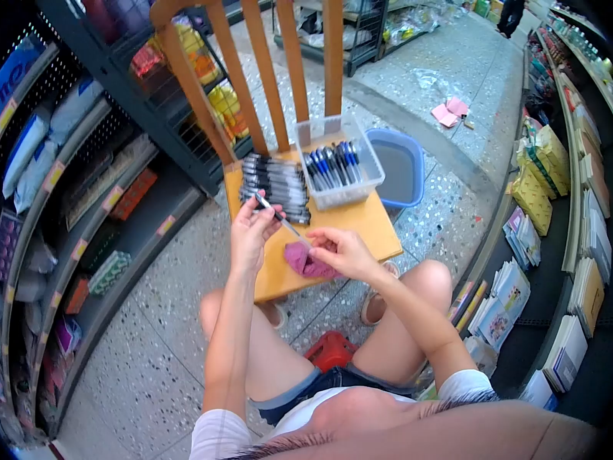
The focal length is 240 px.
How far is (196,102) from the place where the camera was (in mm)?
404

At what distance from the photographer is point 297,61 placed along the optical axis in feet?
1.263

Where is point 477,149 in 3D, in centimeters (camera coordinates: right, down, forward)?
(96.6, -45.7, 101.5)

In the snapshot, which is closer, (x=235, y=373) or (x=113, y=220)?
(x=235, y=373)

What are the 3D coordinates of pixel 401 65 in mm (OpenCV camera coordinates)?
(660, -1132, 1235)

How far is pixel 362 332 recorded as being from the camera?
82.1 centimetres

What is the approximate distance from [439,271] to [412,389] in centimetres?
31.9

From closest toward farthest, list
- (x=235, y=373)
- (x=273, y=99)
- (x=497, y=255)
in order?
(x=235, y=373) → (x=273, y=99) → (x=497, y=255)

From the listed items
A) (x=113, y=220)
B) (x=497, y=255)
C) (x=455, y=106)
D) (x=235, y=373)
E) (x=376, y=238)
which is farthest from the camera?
(x=455, y=106)

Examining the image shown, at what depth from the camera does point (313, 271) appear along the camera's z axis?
0.468 metres

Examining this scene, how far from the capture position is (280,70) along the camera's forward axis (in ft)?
1.278

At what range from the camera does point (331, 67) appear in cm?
42.9

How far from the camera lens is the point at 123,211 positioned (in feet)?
2.579

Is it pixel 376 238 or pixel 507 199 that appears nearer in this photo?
pixel 376 238

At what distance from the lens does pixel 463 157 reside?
100.9 cm

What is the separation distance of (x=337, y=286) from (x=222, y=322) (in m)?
0.587

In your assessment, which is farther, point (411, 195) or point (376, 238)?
point (411, 195)

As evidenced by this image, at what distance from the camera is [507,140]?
1.020 m

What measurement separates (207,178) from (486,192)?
135.6 centimetres

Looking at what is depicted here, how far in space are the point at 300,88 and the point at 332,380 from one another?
660 millimetres

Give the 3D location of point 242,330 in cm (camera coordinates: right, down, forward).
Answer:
(-10.7, 16.9, 36.1)

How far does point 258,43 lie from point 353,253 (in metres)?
0.426

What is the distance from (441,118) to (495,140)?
41.8cm
